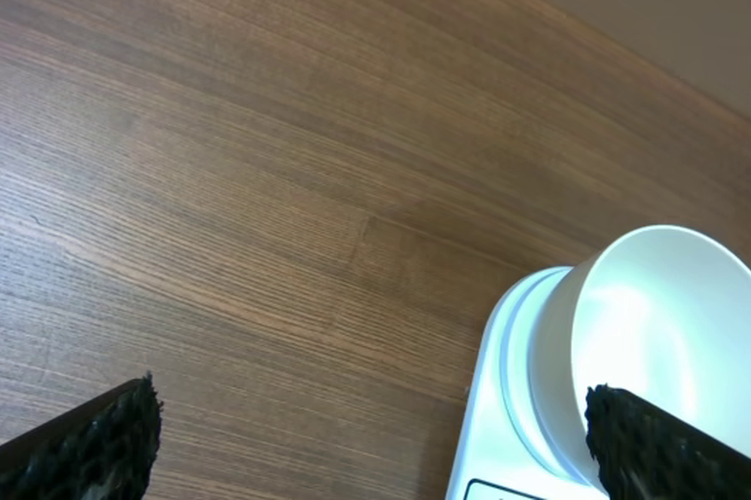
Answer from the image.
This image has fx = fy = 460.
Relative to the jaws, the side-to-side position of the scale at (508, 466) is 77 millimetres right.
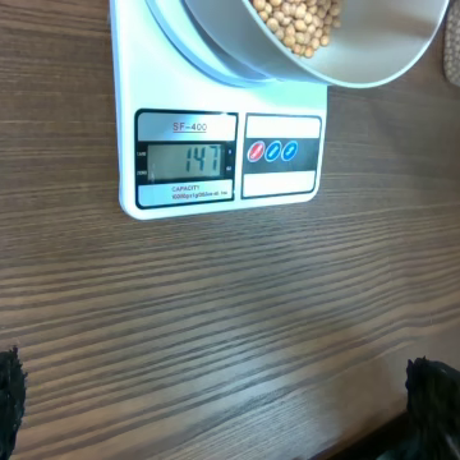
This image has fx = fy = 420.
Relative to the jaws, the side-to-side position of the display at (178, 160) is 27 millimetres left.
